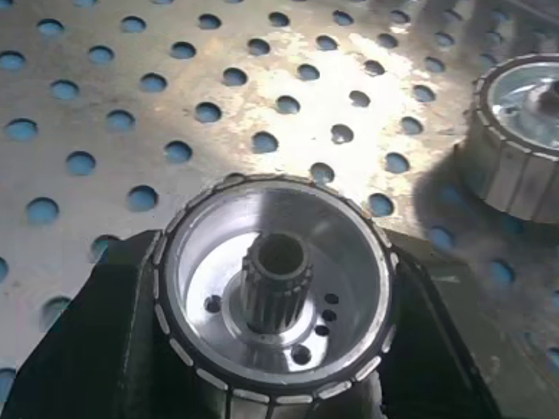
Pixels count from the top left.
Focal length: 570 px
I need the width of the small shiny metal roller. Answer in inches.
1.5 inches
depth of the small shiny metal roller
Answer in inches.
3.4 inches
